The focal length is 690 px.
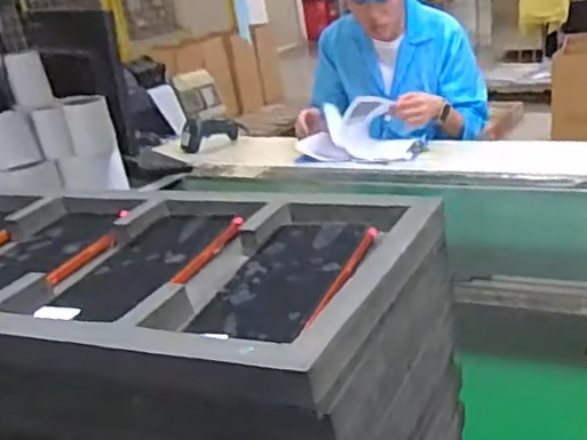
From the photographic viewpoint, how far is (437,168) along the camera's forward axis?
170.3 cm

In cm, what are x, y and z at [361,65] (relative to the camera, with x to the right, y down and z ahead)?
(22.1, -46.0, 222.9)

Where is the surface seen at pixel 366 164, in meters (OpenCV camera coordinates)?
(0.192, -0.134, 1.779)

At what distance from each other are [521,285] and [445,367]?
58.6cm

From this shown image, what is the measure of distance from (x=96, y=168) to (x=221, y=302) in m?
1.341

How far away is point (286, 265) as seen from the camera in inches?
18.24

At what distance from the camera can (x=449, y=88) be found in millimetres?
2136

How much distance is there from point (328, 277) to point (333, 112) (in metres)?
1.447

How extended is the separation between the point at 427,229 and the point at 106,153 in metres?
1.348

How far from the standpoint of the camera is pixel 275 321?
1.310 ft

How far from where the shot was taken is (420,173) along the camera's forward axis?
170.4cm

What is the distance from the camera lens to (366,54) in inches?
86.85

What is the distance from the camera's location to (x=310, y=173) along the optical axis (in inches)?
70.71

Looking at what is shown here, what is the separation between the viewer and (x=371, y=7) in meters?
2.006

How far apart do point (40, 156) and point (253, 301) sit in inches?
54.16

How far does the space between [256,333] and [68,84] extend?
4.999 feet

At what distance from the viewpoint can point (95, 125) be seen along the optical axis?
5.487ft

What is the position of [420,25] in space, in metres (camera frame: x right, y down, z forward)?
(0.379, -0.548, 2.093)
